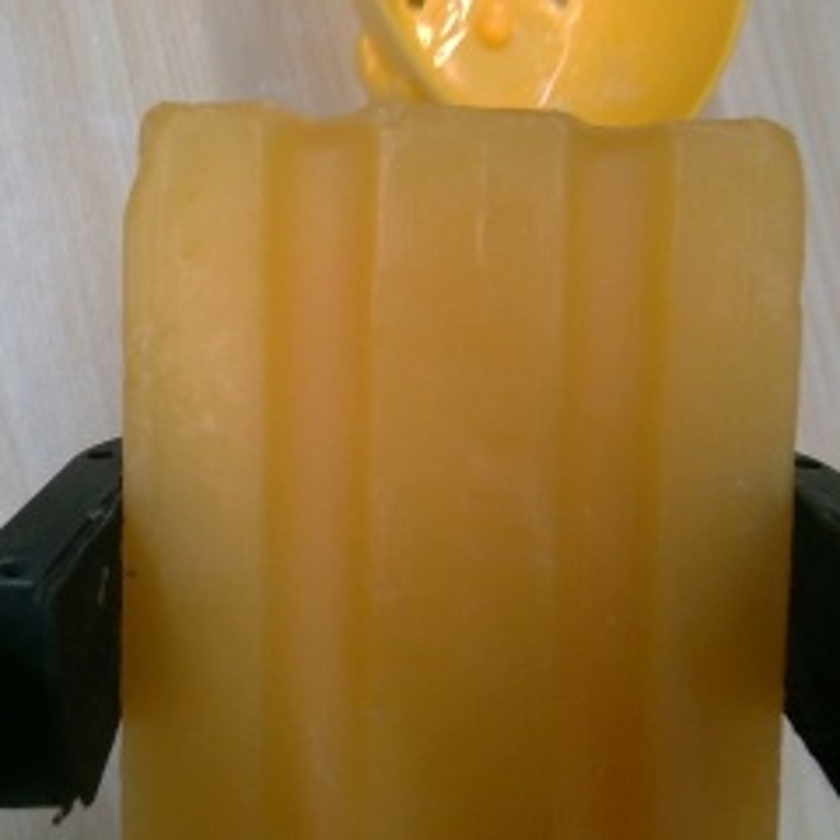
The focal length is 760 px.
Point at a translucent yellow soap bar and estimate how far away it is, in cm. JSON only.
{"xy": [460, 316], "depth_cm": 7.2}
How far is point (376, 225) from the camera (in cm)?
7.2
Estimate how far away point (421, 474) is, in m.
0.07
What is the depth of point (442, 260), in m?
0.07
